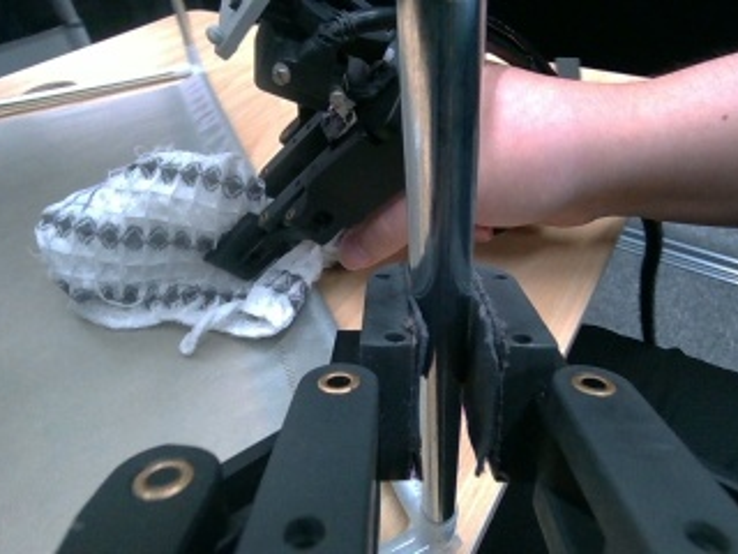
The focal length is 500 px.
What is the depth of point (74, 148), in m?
0.38
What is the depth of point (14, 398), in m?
0.21
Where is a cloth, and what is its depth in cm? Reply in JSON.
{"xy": [127, 236], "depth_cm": 22.6}
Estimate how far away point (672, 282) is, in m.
1.16
